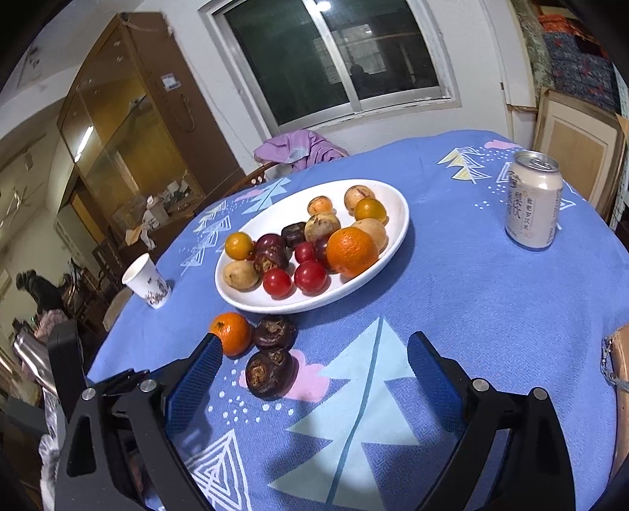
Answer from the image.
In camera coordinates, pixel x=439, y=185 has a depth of 31.9 centimeters.
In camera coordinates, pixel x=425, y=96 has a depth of 100.2 centimeters.
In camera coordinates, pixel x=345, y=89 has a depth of 108.3 centimeters.
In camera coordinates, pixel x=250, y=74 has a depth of 110.0 centimeters.
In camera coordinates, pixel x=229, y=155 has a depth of 134.3 centimeters.
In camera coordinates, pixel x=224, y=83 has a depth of 104.7 centimeters.
